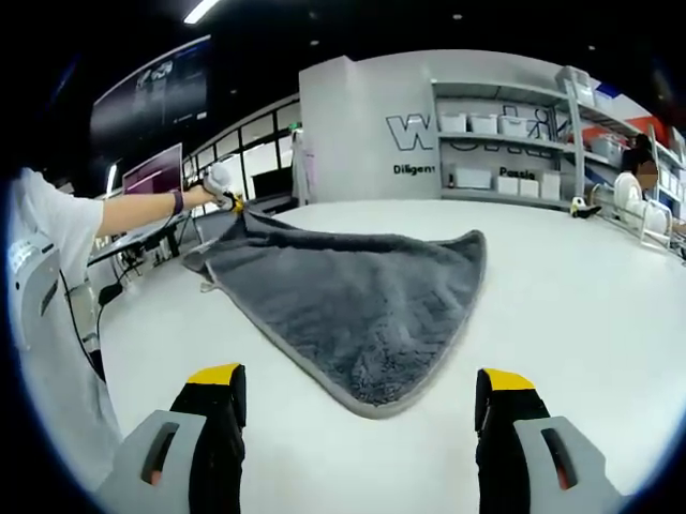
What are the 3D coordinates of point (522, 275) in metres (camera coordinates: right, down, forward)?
(0.245, 0.013, 0.268)

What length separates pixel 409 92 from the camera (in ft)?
6.861

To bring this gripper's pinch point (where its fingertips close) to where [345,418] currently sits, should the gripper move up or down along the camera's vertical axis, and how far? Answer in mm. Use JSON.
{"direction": "down", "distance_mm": 46}

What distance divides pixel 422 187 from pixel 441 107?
1.059 meters

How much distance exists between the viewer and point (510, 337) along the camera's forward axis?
0.169 metres

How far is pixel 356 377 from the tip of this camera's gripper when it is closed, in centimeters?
3.7

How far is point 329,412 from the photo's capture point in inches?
5.19

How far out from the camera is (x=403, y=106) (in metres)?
2.199

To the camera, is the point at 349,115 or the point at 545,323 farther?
the point at 349,115

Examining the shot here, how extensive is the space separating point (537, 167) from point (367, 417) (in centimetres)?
301.4

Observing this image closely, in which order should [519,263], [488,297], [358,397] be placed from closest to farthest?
[358,397] → [488,297] → [519,263]

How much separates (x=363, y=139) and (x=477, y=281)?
109.11 inches

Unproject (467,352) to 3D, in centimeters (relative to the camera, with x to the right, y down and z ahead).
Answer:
(9.5, 7.3, 16.6)

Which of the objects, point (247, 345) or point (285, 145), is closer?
point (247, 345)

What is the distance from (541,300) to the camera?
207 mm

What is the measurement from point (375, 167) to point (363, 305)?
2.726 metres

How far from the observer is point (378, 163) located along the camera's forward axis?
2.597 m

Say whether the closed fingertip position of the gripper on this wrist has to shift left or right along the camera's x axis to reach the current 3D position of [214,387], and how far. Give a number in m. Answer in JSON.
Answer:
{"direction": "left", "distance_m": 0.074}

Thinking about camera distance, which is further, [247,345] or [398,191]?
[398,191]

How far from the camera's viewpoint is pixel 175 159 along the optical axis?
509 millimetres

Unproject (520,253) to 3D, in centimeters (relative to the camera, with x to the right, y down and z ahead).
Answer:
(30.7, -2.6, 34.2)

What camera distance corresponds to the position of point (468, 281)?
0.254 meters

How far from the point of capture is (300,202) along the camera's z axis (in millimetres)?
2668

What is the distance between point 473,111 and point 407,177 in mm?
1205

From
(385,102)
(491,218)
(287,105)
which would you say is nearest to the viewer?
(491,218)

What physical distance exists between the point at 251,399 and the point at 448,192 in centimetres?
231.4

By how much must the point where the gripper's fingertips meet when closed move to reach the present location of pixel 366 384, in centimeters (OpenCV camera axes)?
(-0.4, 2.8, 1.6)
